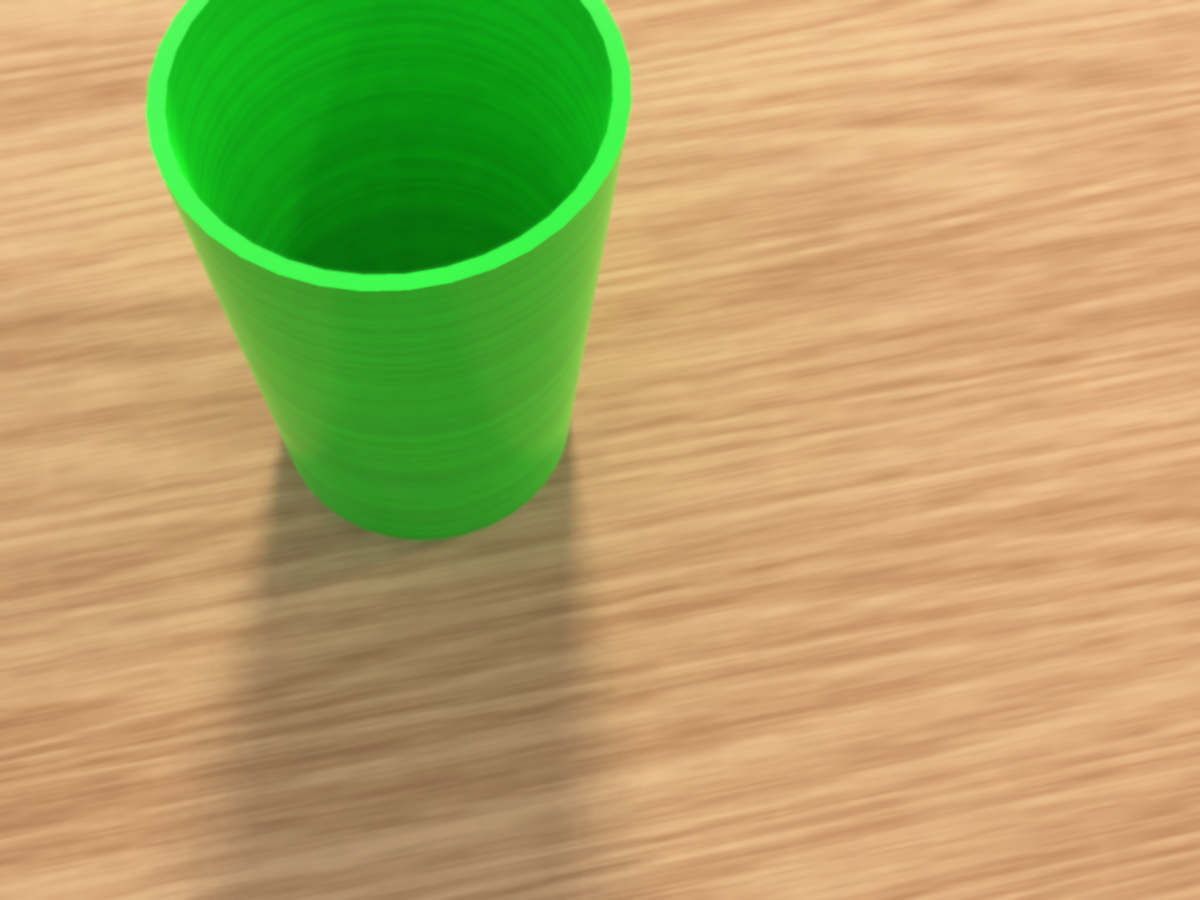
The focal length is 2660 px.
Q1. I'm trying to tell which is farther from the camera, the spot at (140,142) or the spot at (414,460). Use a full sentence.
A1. Of the spot at (140,142) and the spot at (414,460), the one with the larger depth is the spot at (140,142).

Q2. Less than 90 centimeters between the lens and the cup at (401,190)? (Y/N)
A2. Y

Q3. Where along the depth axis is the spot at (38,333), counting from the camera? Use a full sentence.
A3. The distance between the lens and the spot at (38,333) is 51.3 centimeters.

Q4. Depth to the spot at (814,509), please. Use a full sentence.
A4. The distance between the lens and the spot at (814,509) is 49.2 centimeters.

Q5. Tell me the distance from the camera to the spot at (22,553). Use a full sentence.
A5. From the lens, the spot at (22,553) is about 48.9 centimeters away.

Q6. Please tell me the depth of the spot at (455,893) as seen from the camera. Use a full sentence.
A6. The spot at (455,893) is at a depth of 45.4 centimeters.

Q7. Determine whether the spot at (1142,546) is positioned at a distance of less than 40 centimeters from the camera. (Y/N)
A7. N

